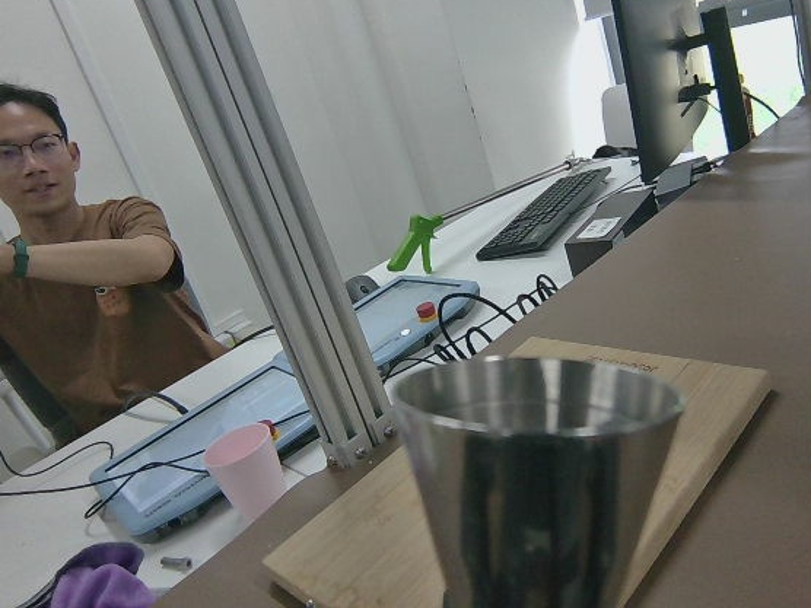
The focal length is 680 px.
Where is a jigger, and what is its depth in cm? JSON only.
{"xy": [536, 455], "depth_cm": 8.8}
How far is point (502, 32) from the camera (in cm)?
256.8
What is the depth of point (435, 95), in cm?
255.1
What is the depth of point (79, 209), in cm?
132.1
